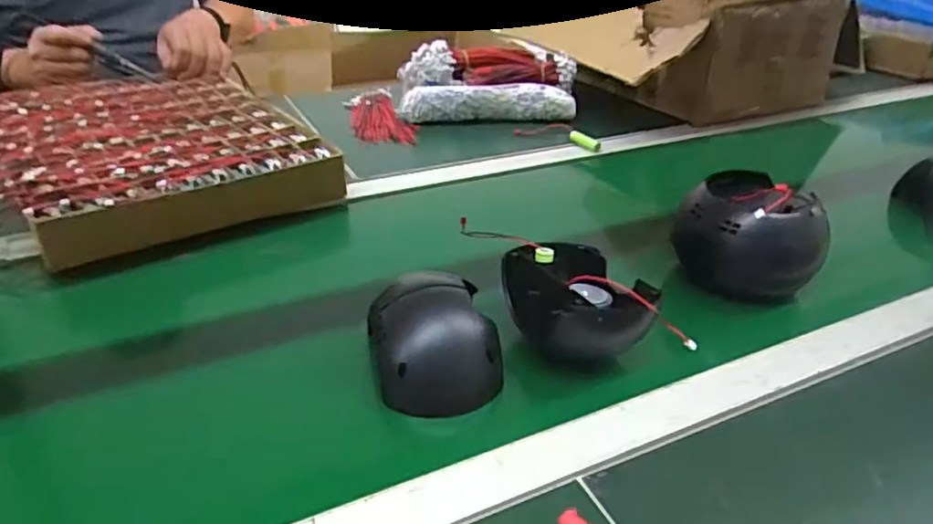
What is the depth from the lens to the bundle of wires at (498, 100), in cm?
102.1
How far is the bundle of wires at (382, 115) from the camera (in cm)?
99.3
